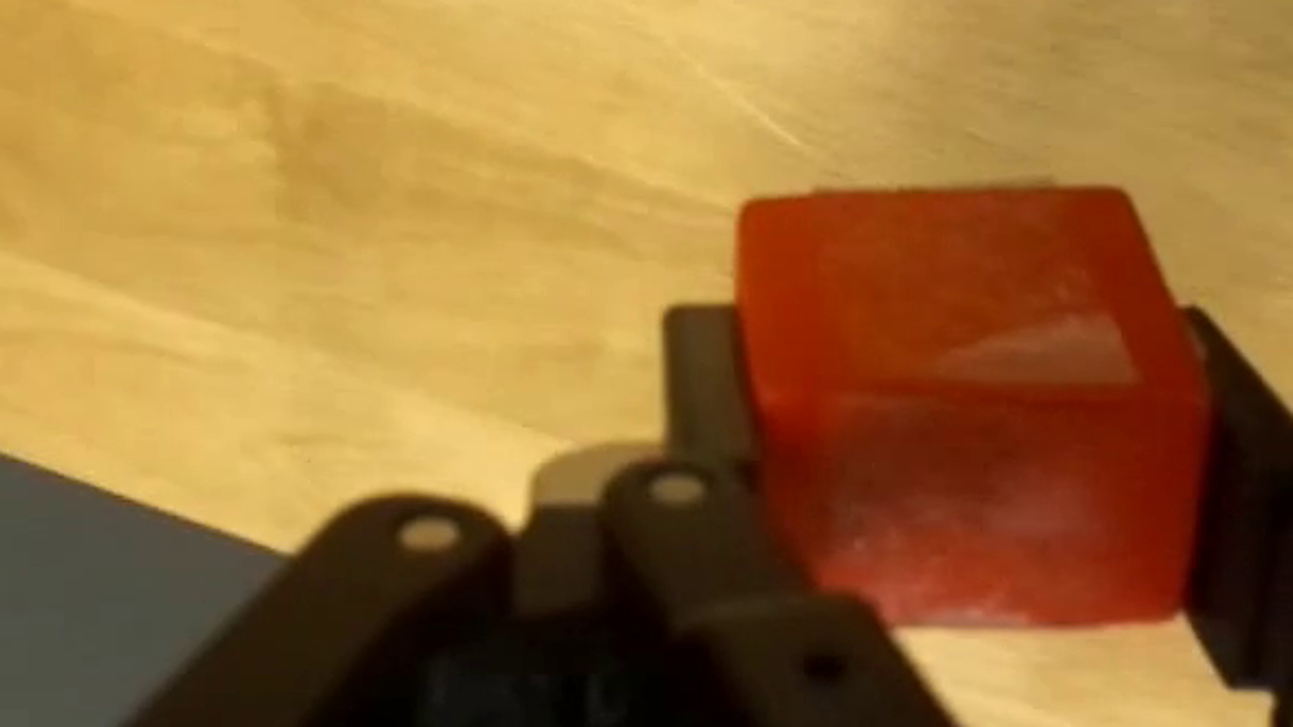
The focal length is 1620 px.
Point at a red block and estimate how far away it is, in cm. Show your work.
Pixel: (970, 404)
Endpoints: (752, 407), (1210, 407)
Size in pixels = 1210 - 752 = 458 px
Actual size ~ 4.0 cm
Depth = focal length * actual size / size in pixels = 1620 * 4.0 / 458 = 14.1 cm
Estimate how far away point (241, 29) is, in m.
0.350
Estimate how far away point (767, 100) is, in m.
0.322
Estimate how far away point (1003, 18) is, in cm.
29.9
